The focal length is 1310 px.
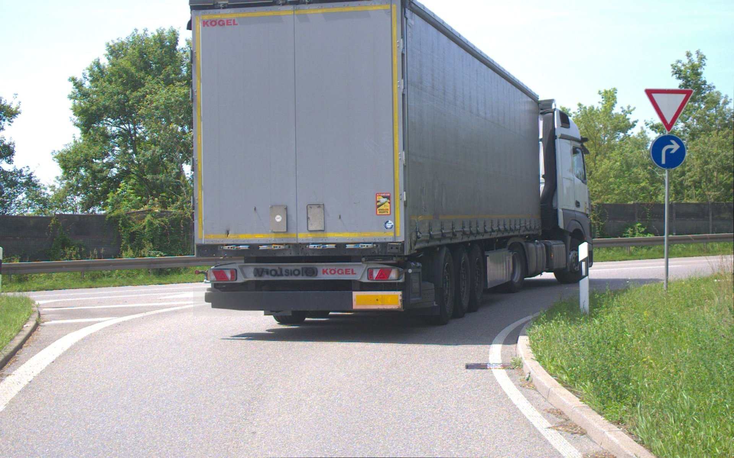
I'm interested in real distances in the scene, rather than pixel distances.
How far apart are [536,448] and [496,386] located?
9.86 ft

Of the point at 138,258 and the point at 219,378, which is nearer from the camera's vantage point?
the point at 219,378

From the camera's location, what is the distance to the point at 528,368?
12.4 meters

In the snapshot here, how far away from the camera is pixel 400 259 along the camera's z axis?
14562 millimetres

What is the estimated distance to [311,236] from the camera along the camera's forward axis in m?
14.8

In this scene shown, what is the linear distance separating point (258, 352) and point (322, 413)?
450 cm

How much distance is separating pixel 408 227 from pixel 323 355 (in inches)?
69.6

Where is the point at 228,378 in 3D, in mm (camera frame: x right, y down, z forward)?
(-1233, 1388, 11829)

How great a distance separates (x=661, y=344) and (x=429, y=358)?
7.72 ft

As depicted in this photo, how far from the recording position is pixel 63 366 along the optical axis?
1275 centimetres

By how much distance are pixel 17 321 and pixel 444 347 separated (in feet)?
17.2

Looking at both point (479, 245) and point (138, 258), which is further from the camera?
point (138, 258)

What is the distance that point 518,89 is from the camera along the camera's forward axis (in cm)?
2337

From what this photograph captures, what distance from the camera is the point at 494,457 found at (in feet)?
26.2

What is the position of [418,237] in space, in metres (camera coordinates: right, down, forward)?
(0.59, 0.15, 14.53)

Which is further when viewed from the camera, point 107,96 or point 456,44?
point 107,96

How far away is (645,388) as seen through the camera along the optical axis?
8968 mm

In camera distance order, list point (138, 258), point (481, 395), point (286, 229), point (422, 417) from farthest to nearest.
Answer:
point (138, 258), point (286, 229), point (481, 395), point (422, 417)

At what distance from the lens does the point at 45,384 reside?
37.6 ft

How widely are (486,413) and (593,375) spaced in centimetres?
107

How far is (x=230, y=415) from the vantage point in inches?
384

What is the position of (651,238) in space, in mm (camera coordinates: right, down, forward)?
(10205, 489, 46555)

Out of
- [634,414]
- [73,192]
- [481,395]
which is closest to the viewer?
[634,414]
